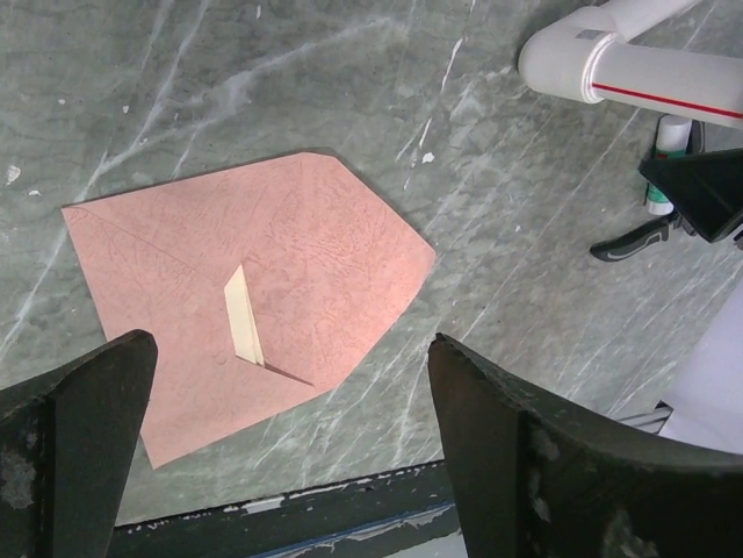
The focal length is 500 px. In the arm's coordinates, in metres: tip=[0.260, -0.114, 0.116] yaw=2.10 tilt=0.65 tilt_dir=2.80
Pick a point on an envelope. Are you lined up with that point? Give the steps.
Envelope: pixel (307, 257)
Where the gripper would land, going straight down: (182, 224)
Gap right in the picture ≈ 0.066 m
Gap up in the picture ≈ -0.032 m
Picture right, in the arm's axes = (cos(yaw), sin(yaw)) = (cos(2.10), sin(2.10)) = (-0.505, 0.863)
Picture up, in the arm's axes = (-sin(yaw), cos(yaw)) = (-0.863, -0.505)
Move = gap right * picture right + gap up * picture up = 0.066 * (-0.505, 0.863) + (-0.032) * (-0.863, -0.505) = (-0.006, 0.073) m
Target = tip + move = (0.260, -0.114) + (-0.006, 0.073) = (0.254, -0.041) m
Length of the move = sqrt((-0.006)^2 + 0.073^2) = 0.073 m
Lined up (within 0.02 m)? 0.073 >= 0.02, so no
